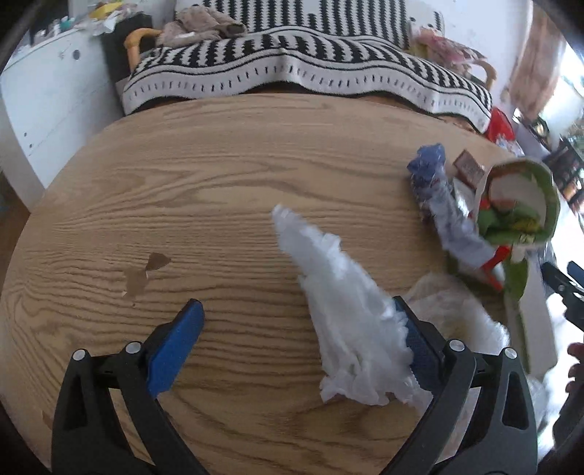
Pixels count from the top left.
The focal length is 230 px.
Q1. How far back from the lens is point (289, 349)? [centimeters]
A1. 11

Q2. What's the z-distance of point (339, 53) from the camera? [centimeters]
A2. 57

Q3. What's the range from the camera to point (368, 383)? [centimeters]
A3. 8

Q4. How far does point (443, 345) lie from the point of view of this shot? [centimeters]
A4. 6

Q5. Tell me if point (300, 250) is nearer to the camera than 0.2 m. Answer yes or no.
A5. Yes

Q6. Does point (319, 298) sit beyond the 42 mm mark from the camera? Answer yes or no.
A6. Yes

